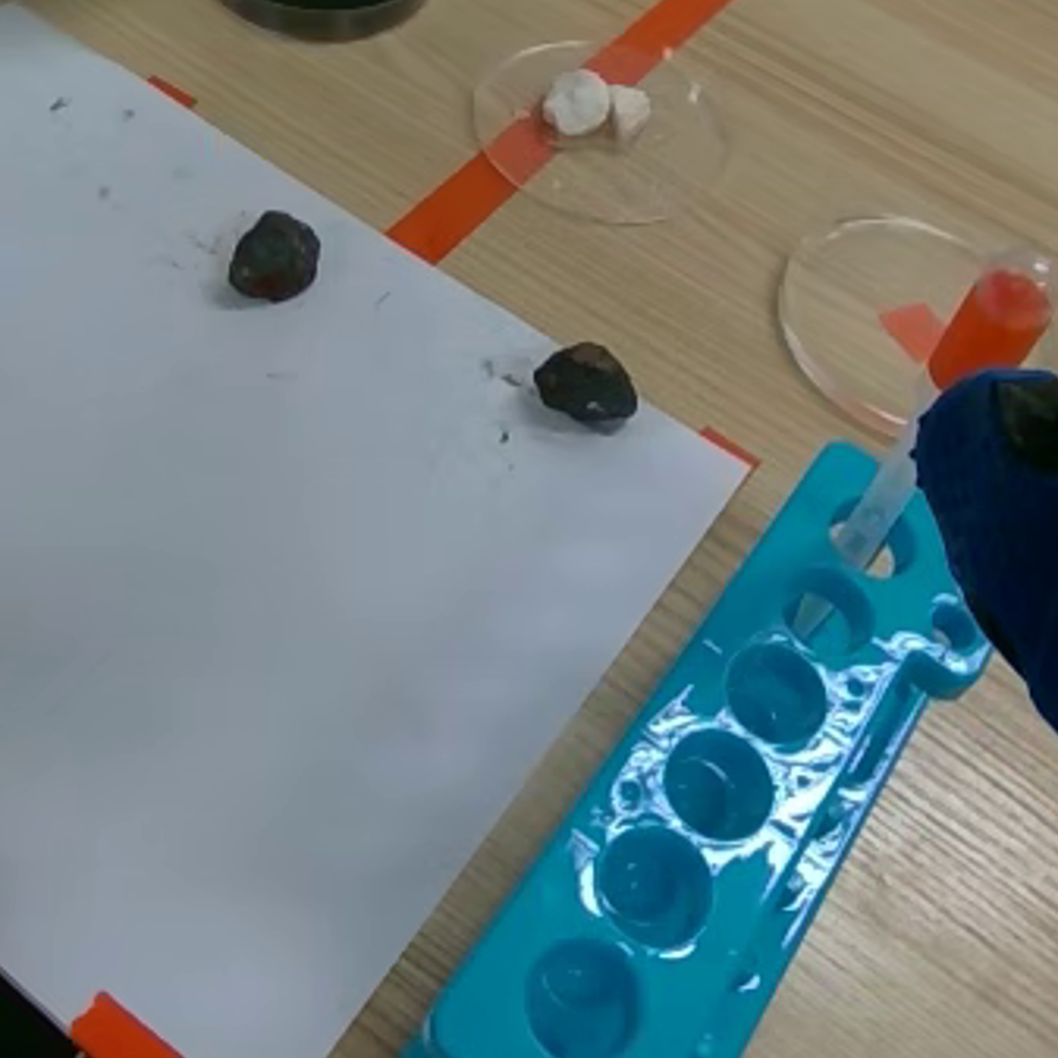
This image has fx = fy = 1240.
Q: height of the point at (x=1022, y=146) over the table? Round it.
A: The point at (x=1022, y=146) is 0.00 m above the table.
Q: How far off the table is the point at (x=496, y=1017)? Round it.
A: The point at (x=496, y=1017) is 0.04 m above the table.
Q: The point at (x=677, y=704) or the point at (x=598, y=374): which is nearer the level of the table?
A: Of the point at (x=677, y=704) and the point at (x=598, y=374), the point at (x=598, y=374) is lower.
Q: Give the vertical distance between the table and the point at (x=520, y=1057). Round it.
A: Measured up from the table, the point at (x=520, y=1057) is at 0.04 m.
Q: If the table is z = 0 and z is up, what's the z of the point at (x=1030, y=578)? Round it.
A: Relative to the table, the height of the point at (x=1030, y=578) is 0.20 m.
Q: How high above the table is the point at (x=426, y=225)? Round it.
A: Relative to the table, the height of the point at (x=426, y=225) is 0.00 m.
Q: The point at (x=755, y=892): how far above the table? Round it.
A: The point at (x=755, y=892) is 0.04 m above the table.
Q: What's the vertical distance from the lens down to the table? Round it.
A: The camera is 0.29 m above the table.
